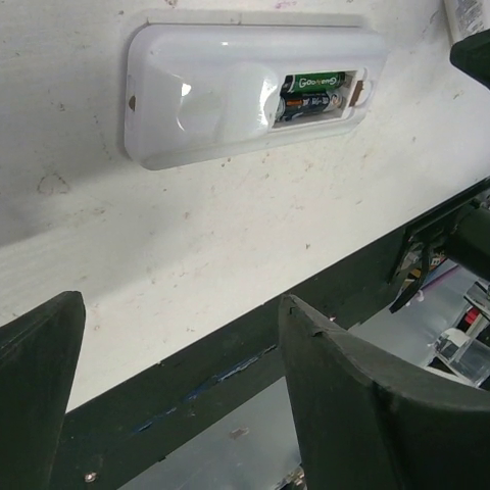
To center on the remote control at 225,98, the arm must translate right.
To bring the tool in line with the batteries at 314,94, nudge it right.
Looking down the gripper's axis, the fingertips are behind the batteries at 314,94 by 0.092 m.
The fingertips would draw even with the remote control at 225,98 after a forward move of 0.060 m.
